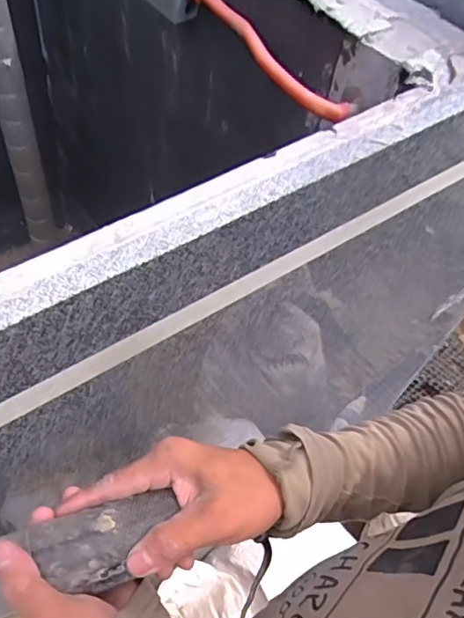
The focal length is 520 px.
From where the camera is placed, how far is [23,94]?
1481mm

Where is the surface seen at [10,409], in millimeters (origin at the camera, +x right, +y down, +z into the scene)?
(-140, 65, 315)

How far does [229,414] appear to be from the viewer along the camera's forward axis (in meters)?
1.482

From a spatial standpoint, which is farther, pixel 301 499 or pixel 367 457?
pixel 367 457

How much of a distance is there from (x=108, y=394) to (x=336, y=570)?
204 mm

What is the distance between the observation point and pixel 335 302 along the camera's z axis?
2025mm

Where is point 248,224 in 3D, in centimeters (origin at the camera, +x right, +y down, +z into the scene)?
(1.0, -4.9, 36.0)

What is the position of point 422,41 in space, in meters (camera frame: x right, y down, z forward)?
(0.255, -0.345, 0.842)

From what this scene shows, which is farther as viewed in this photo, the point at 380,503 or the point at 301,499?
the point at 380,503

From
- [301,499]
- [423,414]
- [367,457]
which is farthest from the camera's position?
[423,414]

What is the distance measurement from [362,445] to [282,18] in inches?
30.76

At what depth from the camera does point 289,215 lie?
1.270ft

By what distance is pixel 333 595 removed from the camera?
0.970 ft

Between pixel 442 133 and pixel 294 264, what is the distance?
0.151 meters

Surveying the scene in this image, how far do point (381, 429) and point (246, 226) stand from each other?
17.3cm

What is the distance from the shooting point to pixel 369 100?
2.835 ft

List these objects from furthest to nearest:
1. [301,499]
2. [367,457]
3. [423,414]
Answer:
[423,414] > [367,457] > [301,499]

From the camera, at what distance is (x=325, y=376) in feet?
4.884

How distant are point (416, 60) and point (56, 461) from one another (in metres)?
0.716

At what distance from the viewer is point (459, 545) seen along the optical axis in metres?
0.253

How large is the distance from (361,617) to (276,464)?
10.1 centimetres

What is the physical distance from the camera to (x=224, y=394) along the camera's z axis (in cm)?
146.0
